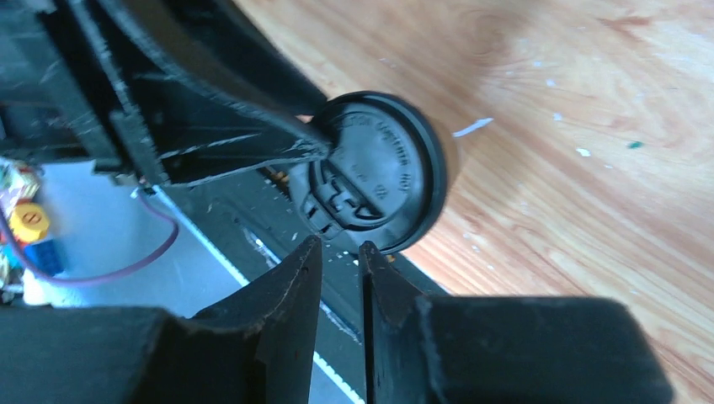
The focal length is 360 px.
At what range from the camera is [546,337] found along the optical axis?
1.27 inches

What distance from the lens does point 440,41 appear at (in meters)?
0.247

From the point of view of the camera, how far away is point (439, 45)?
248 millimetres

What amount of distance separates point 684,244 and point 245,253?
35.9 cm

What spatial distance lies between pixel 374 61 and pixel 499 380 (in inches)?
10.73

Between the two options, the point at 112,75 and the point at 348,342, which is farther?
the point at 348,342

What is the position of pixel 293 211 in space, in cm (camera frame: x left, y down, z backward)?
(5.8, 1.1, -35.0)

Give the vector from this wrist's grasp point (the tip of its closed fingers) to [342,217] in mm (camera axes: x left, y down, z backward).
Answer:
(0, -8, -46)

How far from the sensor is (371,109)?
0.176 m

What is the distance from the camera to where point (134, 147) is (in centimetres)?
14.4

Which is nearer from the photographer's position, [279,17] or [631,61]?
[631,61]

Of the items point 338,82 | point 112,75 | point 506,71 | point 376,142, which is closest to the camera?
point 112,75

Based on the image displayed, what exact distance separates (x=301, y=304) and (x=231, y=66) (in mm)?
126

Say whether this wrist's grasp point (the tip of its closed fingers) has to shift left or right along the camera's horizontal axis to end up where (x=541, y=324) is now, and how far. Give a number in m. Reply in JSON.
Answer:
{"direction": "right", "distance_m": 0.023}

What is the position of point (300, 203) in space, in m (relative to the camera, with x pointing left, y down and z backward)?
(0.030, 0.002, -0.203)

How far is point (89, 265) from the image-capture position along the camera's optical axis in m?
0.601

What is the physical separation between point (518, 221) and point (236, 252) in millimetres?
288

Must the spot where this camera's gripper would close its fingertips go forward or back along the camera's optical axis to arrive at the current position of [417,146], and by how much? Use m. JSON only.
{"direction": "forward", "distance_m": 0.019}

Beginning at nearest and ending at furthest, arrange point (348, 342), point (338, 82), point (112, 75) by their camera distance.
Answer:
point (112, 75) → point (338, 82) → point (348, 342)

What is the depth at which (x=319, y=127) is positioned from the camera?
7.71 inches

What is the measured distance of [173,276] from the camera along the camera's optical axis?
0.474 meters

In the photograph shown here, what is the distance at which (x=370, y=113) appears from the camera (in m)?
0.177

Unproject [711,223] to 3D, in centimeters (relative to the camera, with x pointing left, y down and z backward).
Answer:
(-19.5, 1.3, -19.5)

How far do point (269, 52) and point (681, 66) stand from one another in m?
0.214

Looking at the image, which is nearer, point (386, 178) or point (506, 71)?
point (386, 178)

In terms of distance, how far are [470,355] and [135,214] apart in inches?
21.77

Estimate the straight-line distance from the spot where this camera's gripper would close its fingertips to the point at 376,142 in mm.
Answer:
57
